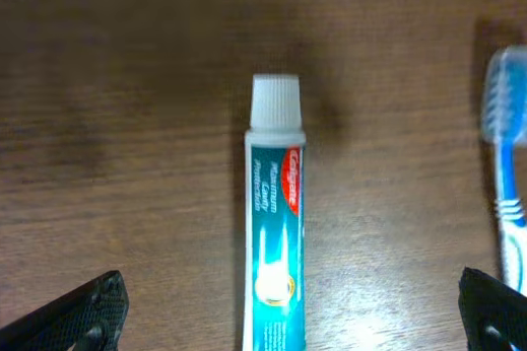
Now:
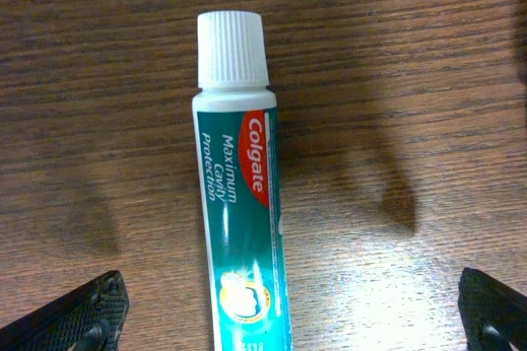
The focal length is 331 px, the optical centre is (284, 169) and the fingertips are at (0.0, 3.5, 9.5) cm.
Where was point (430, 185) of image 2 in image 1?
[411, 202]
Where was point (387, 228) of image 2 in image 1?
[378, 235]
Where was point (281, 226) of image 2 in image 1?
[303, 232]
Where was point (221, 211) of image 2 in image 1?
[263, 219]
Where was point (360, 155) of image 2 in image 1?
[361, 179]
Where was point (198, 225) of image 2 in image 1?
[234, 230]
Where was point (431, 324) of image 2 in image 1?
[410, 311]
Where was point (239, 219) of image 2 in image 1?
[276, 225]
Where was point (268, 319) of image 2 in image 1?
[291, 303]
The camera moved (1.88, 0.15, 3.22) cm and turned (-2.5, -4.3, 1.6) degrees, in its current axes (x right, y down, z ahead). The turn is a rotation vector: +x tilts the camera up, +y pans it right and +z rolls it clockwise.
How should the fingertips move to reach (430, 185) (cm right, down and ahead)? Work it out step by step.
Match in image 1: (411, 202)
Lens distortion: small
Without the rotation = (411, 202) rotated by (2.5, 4.3, -1.6) degrees = (441, 184)
Shift in x = 441 - 430 = 11 px
Pixels from centre = 441 - 284 = 157 px
Depth = (focal length * move right - pixels from centre * move ahead) / shift = (331 * 1.88 - 157 * 3.22) / 11 = (622.28 - 505.54) / 11 = 116.74 / 11 = 10.6 cm
Right of the camera = (x - centre x) * depth / focal length = (430 - 284) * 10.6 / 331 = 4.7 cm
Down from the camera = (y - centre y) * depth / focal length = (185 - 169) * 10.6 / 331 = 0.5 cm
Offset = (right, down, depth) - fingertips = (4.7, 0.5, 10.6) - (0.0, 3.5, 9.5) = (4.7, -3.0, 1.1) cm
Is that point where the fingertips would close? no
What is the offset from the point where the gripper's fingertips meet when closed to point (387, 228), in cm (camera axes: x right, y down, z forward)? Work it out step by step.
Match in image 1: (378, 235)
Lens distortion: small
Without the rotation = (378, 235) rotated by (2.5, 4.3, -1.6) degrees = (406, 219)
Shift in x = 406 - 387 = 19 px
Pixels from centre = 406 - 284 = 122 px
Depth = (focal length * move right - pixels from centre * move ahead) / shift = (331 * 1.88 - 122 * 3.22) / 19 = (622.28 - 392.84) / 19 = 229.44 / 19 = 12.1 cm
Right of the camera = (x - centre x) * depth / focal length = (387 - 284) * 12.1 / 331 = 3.8 cm
Down from the camera = (y - centre y) * depth / focal length = (228 - 169) * 12.1 / 331 = 2.2 cm
Offset = (right, down, depth) - fingertips = (3.8, 2.2, 12.1) - (0.0, 3.5, 9.5) = (3.8, -1.3, 2.6) cm
Is that point where the fingertips would close? no
